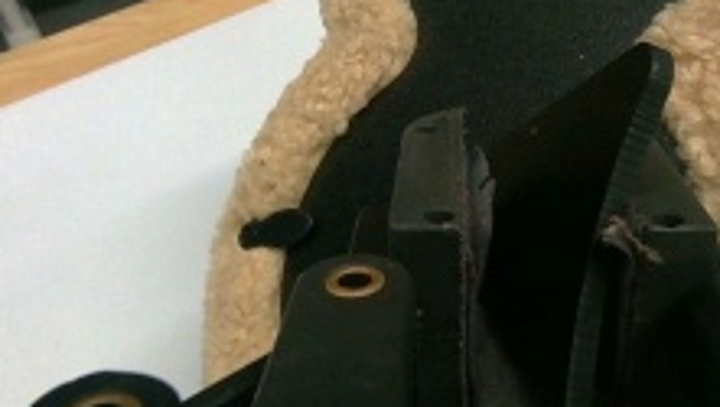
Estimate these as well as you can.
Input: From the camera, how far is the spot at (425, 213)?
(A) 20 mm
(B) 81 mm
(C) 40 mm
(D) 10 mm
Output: B
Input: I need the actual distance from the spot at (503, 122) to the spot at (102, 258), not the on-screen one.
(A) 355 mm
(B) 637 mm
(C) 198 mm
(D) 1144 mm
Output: C
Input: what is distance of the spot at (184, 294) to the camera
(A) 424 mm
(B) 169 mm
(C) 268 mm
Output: C
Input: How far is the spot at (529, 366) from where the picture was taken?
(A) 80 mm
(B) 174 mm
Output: A
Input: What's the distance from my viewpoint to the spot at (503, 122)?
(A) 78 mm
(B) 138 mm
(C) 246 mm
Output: B
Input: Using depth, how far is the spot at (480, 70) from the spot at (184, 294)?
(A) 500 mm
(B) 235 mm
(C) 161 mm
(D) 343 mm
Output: C
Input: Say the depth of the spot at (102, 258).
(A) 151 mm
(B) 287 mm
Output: B
